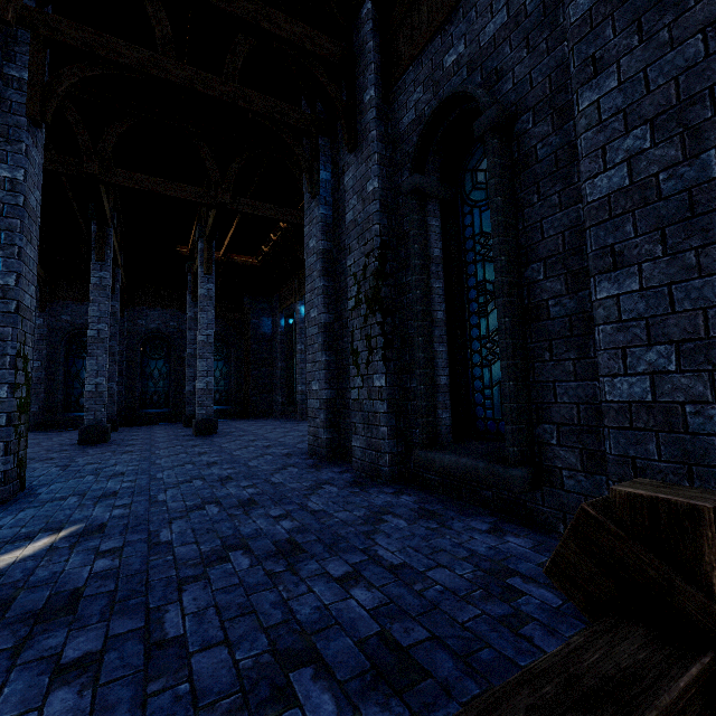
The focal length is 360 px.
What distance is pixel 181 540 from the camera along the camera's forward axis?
127 inches

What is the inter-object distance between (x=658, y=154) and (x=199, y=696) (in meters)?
3.92

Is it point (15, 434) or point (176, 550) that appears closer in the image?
point (176, 550)

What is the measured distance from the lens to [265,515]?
384 cm

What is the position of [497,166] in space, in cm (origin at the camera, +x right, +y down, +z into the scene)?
(136, -188, 351)

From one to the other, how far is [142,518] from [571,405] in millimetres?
4423

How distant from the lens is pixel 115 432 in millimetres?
13906

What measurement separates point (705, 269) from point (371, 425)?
3990 millimetres

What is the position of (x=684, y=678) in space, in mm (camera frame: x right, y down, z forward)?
(1161, 1141, 1274)

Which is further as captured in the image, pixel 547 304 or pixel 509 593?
pixel 547 304

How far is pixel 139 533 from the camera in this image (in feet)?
11.3

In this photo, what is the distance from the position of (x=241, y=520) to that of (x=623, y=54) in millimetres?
5046

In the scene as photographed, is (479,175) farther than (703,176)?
Yes

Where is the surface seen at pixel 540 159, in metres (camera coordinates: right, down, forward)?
(1.72, -1.86, 3.36)

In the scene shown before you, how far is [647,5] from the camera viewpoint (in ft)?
7.90

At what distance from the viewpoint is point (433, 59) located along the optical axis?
471 centimetres

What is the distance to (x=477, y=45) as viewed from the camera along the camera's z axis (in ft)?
13.3

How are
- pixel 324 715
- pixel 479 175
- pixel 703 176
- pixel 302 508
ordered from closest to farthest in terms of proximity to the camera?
1. pixel 324 715
2. pixel 703 176
3. pixel 302 508
4. pixel 479 175

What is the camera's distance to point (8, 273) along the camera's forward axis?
4.77 metres

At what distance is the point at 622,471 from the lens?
8.13 feet

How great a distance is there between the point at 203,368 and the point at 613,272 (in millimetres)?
11982

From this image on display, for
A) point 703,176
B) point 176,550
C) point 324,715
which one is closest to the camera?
point 324,715

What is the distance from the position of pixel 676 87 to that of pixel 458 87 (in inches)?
89.8
